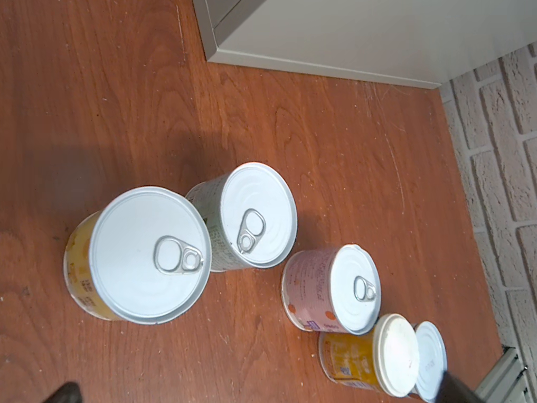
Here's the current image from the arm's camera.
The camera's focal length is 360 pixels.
What length does the pale-labelled can at <328, 279> have? Measure in centimetres. Number only.
Answer: 9.5
How much distance separates the camera from the pale-labelled can at <328, 279>? Measure in centimetres. Number only.
Answer: 30.6
